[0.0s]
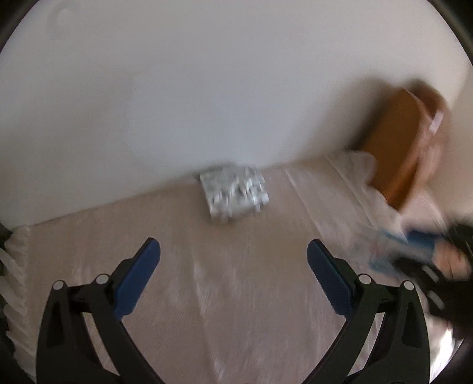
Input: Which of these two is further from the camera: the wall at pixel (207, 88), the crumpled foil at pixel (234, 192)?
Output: the crumpled foil
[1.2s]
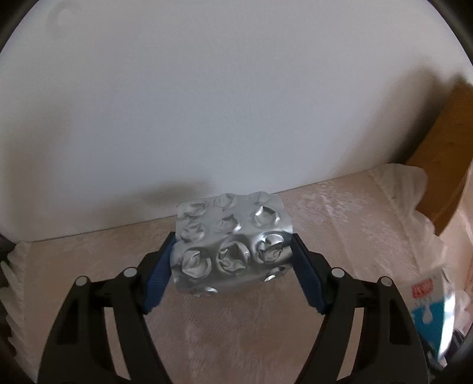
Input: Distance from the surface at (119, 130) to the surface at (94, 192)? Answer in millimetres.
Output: 80 mm
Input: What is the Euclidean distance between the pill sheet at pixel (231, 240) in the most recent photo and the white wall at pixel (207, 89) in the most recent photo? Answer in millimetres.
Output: 93 mm
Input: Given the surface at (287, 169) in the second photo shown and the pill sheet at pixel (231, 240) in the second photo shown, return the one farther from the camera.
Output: the surface at (287, 169) in the second photo shown
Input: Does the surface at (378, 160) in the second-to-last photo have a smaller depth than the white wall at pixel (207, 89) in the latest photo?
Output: no
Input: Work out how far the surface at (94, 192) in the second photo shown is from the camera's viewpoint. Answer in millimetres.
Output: 141 mm
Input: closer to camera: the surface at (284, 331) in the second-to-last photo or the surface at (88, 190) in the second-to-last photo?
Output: the surface at (284, 331) in the second-to-last photo
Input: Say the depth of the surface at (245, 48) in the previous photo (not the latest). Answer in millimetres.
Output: 128 mm
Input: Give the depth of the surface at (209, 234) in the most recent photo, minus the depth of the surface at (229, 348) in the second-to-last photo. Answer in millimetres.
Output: -25 mm
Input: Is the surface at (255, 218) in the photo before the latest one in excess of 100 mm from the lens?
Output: yes
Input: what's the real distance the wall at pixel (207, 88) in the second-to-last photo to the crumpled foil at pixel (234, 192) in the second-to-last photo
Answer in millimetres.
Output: 116 mm
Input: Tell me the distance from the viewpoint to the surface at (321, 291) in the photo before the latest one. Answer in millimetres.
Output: 171 mm
